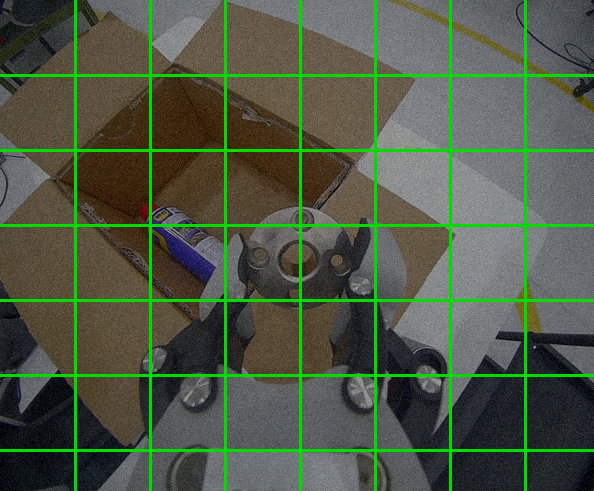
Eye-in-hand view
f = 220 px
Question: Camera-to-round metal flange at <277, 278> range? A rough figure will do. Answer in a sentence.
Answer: It's about 109 millimetres away.

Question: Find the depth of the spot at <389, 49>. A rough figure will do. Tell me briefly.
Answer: Maybe 1428 millimetres.

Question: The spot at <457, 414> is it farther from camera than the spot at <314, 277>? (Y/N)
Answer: Y.

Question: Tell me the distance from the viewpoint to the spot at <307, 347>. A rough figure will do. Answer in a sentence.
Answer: It's 200 millimetres away.

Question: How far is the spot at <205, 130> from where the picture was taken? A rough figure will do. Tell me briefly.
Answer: 418 millimetres, roughly.

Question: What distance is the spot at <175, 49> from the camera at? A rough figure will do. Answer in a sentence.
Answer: It's 517 millimetres away.

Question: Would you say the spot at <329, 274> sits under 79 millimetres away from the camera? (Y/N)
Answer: N.

